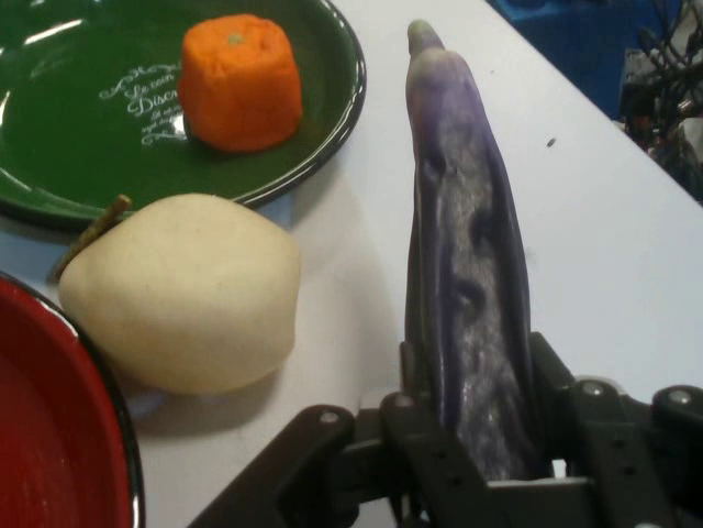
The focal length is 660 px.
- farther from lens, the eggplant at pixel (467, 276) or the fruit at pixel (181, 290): The fruit.
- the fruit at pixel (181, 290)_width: 9 cm.
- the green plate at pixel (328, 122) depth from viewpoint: 34 cm.
